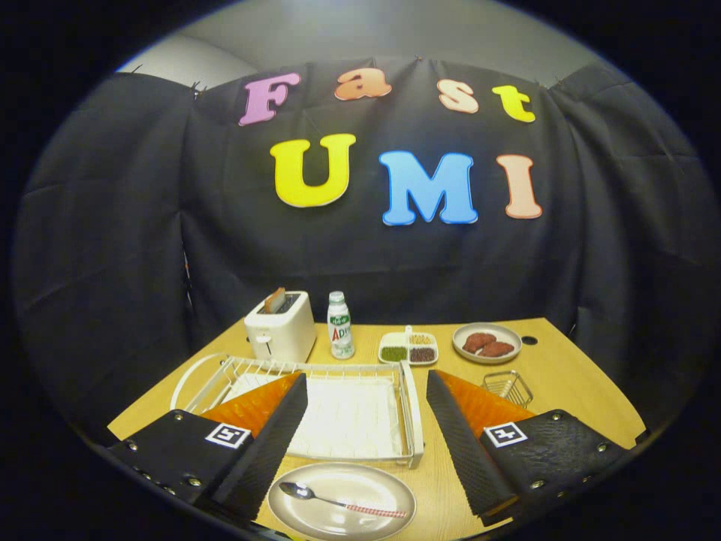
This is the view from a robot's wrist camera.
> The spot at <532, 295> — depth?
1) 1.744 m
2) 0.812 m
2
> From the camera, how far is the spot at <556, 249>?
1) 1.374 m
2) 0.761 m
2
> The spot at <452, 306> — depth?
1) 1.783 m
2) 1.234 m
3) 0.854 m
4) 0.591 m
3
> Not the pixel distance, the real one: how far is the spot at <543, 376> from the spot at <408, 379>?
1) 0.346 m
2) 0.620 m
1
> Check whether the distance from the camera to the spot at <400, 258> is below 1.5 m.
1) No
2) Yes
2
> Need depth of the spot at <408, 379> from the camera.
1) 0.226 m
2) 0.325 m
2
> How much distance separates the camera from the spot at <543, 376>?
1) 1.432 m
2) 0.738 m
3) 0.196 m
4) 0.380 m
4
